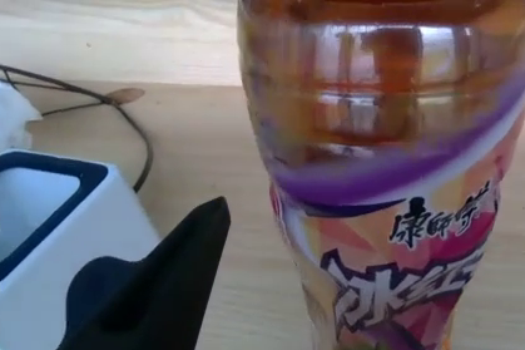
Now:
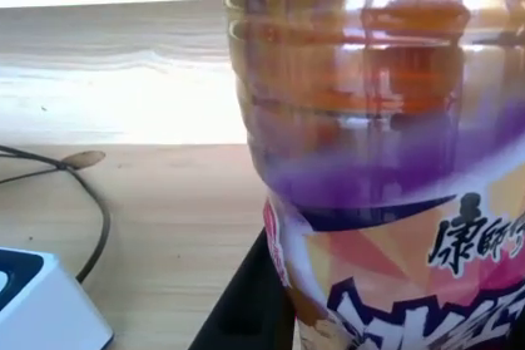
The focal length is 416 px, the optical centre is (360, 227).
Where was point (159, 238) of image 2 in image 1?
[197, 168]
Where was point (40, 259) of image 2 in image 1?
[105, 168]
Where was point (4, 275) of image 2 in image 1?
[77, 180]
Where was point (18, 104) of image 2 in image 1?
[66, 39]
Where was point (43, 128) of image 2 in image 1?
[88, 64]
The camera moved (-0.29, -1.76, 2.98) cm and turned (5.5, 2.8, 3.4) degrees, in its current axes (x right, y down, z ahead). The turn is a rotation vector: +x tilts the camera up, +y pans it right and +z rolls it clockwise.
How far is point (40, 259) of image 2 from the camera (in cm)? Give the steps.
Match in image 1: (105, 168)
Lens distortion: small
With the camera's turn undone = (105, 168) rotated by (-5.5, -2.8, -3.4) degrees = (76, 223)
Parallax in x = 76 − 40 = 36 px
Pixels from centre = 76 − 360 = -284 px
Depth = (focal length × move right − pixels from centre × move ahead) ÷ parallax = (416 × (-0.29) − (-284) × 2.98) ÷ 36 = (-120.64 − (-846.32)) ÷ 36 = 725.68 ÷ 36 = 20.2 cm
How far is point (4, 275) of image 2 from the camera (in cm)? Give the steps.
Match in image 1: (77, 180)
Lens distortion: small
With the camera's turn undone = (77, 180) rotated by (-5.5, -2.8, -3.4) degrees = (46, 237)
Parallax in x = 46 − 4 = 42 px
Pixels from centre = 46 − 360 = -314 px
Depth = (focal length × move right − pixels from centre × move ahead) ÷ parallax = (416 × (-0.29) − (-314) × 2.98) ÷ 42 = (-120.64 − (-935.72)) ÷ 42 = 815.08 ÷ 42 = 19.4 cm
